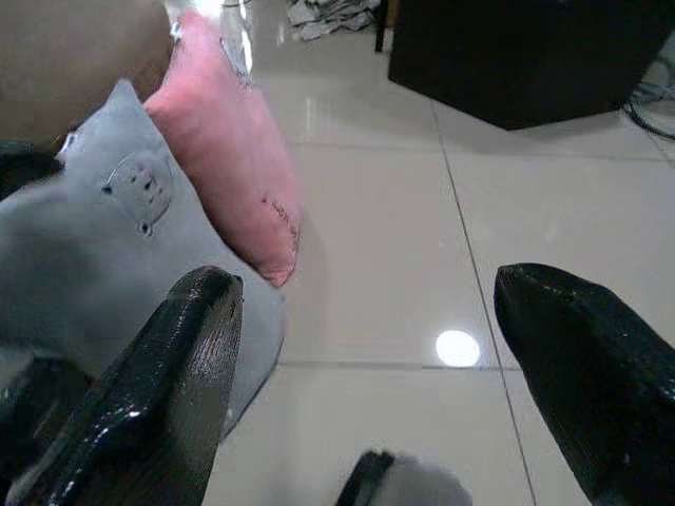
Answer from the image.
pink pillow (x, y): column 227, row 148
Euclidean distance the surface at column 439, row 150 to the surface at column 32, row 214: 82.5 centimeters
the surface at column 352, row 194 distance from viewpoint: 87.2 centimeters
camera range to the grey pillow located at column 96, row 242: 36.5 centimeters
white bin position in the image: not in this picture
